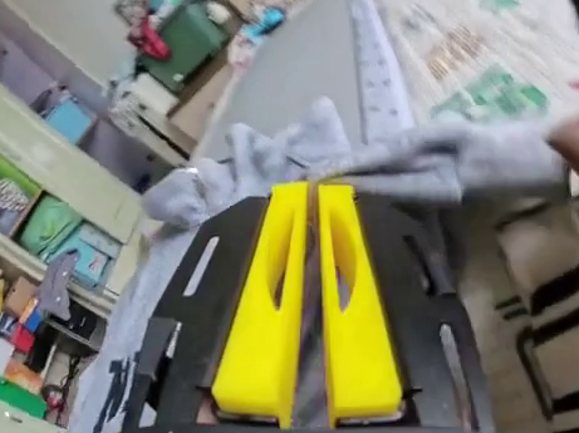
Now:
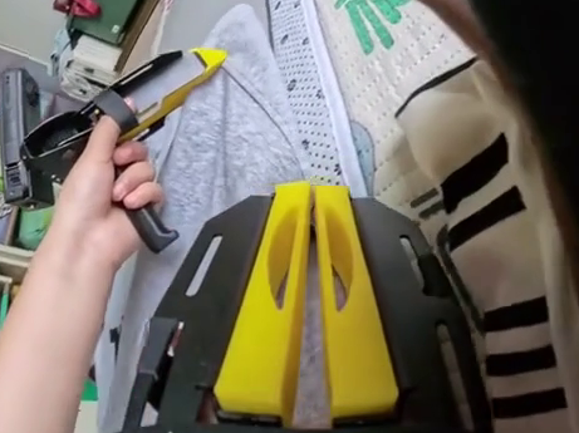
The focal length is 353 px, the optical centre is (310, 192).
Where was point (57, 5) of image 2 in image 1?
[130, 37]
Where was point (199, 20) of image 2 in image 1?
[275, 97]
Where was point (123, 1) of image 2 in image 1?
[193, 54]
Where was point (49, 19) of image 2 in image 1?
[119, 47]
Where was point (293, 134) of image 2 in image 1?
hidden
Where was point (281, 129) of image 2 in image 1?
hidden
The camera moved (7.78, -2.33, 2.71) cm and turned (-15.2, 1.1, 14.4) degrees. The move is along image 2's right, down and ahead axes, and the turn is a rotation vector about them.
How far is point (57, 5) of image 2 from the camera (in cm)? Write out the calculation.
Same point in image 1: (130, 37)
Lens distortion: too large to triangulate
Depth by eye ≈ 191.1 cm
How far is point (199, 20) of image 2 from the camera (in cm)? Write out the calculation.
Same point in image 1: (275, 97)
Lens distortion: too large to triangulate
Depth by eye ≈ 75.5 cm
